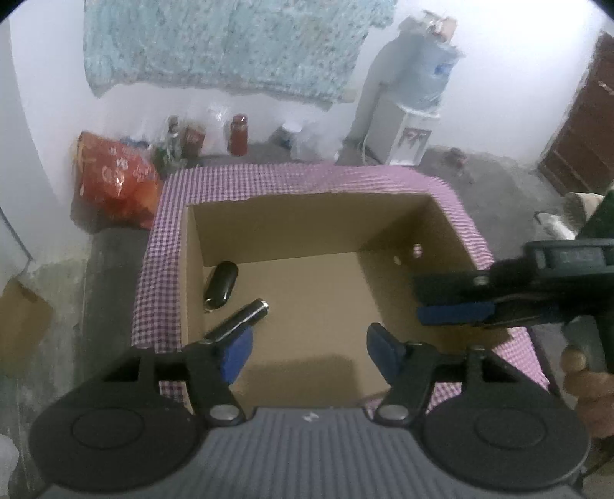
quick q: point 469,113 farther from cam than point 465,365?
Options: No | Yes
Yes

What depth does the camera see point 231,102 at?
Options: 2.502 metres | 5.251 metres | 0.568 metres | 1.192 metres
1.192 metres

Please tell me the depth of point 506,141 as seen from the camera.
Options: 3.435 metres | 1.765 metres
1.765 metres

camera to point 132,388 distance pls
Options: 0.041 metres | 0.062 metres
0.062 metres

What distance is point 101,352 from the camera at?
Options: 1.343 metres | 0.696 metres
0.696 metres

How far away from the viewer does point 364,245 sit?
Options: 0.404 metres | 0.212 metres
0.404 metres

